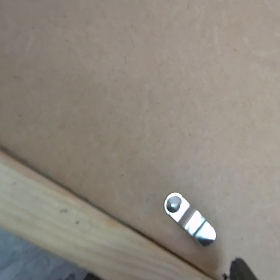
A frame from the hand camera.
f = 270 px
1. Looking at this photo, what's the depth of the small metal clip at (189, 220), in mm? Digits only.
99
2. For this image, determine the depth of point (231, 103). Measure in mm. Digits only.
105
3. How far back from the lens is point (71, 15), in mm? Digits only.
89
4. Could you check which is nearer to the camera, point (276, 9) or point (232, 276)?
point (232, 276)
5. Estimate the distance that separates the small metal clip at (189, 220) and point (276, 9). Measure in mm. Digits only.
92
6. Give an estimate of the distance between point (231, 103) and point (232, 276). Measure in mm. Digits only.
59
7. Tell me how far into the scene point (178, 133) sits, measured from the camera. Measure in mm. Digits only.
99
8. Please tell me the depth of point (254, 0) as seen from the camera. Measure in mm. Digits only.
106
